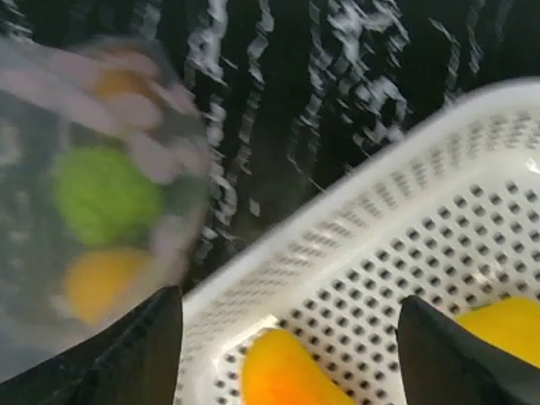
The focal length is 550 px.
How far into the scene is the spot at pixel (533, 397), counting from the camera? Tell me briefly.

The depth is 7.6cm.

How far into the scene is the spot at pixel (452, 183), counting from the camera? Tell me briefly.

The depth is 34.2cm.

How far into the scene is the spot at pixel (308, 135), counting from the camera? Tell me briefly.

The depth is 38.2cm.

How far into the scene is the spot at pixel (426, 149), counting from the camera? Tell me briefly.

The depth is 27.7cm.

How far into the scene is the spot at pixel (329, 318), counting from the camera? Tell me briefly.

The depth is 36.8cm.

How far into the scene is the spot at pixel (456, 111), counting from the camera? Tell me briefly.

The depth is 26.9cm.

In this picture, how far from the camera is the spot at pixel (374, 97)? Tell me briefly.

About 36.8cm from the camera.

Please estimate how far the spot at pixel (533, 397) lies from the spot at pixel (426, 149). Tell me briefly.

21.3cm or so.

